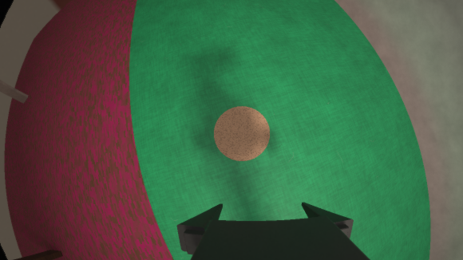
Is the separation between the coaster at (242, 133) and the tool tip below 26 centimeters? Reply YES or NO.
YES
How far does the arm still need to advance before the fingertips are even with the spot at (408, 198) in centimetres?
approximately 10.5 centimeters
What movement along the gripper's own three axes takes its tips to the spot at (164, 136) in centimetres?
left 15.8 centimeters, then up 7.0 centimeters, then forward 10.2 centimeters
Approach-axis distance from fingertips to the spot at (258, 168), please. Answer in centimetres.
approximately 10.2 centimeters
The spot at (408, 198), relative to the gripper: left side or right side?
right
